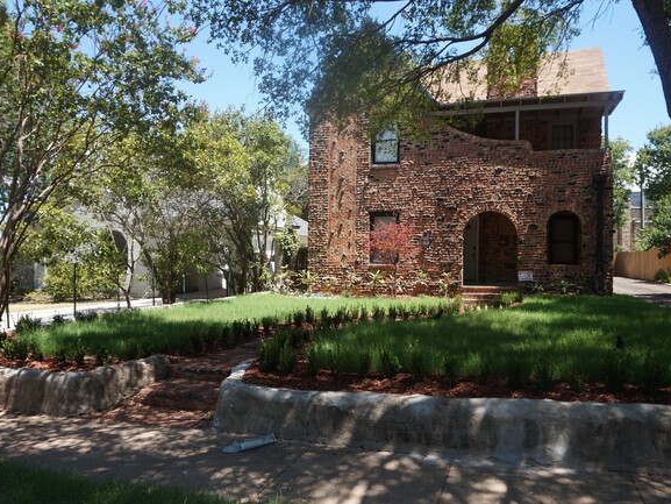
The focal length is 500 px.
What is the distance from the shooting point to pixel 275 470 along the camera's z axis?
3862mm

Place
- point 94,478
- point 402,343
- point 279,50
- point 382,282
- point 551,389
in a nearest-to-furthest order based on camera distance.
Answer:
point 94,478 < point 551,389 < point 402,343 < point 279,50 < point 382,282

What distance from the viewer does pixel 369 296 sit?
1594cm

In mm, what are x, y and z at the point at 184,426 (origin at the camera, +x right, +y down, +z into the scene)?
(-1573, 1816, 5228)

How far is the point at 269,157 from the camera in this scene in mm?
16572

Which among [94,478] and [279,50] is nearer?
[94,478]

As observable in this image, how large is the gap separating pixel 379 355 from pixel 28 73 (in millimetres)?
6965

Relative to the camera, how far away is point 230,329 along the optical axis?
28.2 feet

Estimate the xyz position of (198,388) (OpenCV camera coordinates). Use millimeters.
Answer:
(-1674, 1661, 6128)

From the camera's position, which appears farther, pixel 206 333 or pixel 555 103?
pixel 555 103

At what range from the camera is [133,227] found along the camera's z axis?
14291 millimetres

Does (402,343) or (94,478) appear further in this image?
(402,343)

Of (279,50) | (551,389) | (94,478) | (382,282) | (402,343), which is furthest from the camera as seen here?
(382,282)

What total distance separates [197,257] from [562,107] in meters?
11.8

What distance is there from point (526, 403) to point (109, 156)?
9995mm

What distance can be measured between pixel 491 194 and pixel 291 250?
24.5ft

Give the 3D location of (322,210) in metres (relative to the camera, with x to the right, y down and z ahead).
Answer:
(-0.42, -1.40, 16.65)

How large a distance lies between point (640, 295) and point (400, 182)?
855cm

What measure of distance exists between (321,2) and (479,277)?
41.5 ft

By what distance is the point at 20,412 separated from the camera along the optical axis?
586 centimetres

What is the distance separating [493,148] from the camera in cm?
1523

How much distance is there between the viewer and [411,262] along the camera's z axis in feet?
52.5

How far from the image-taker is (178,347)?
7590mm
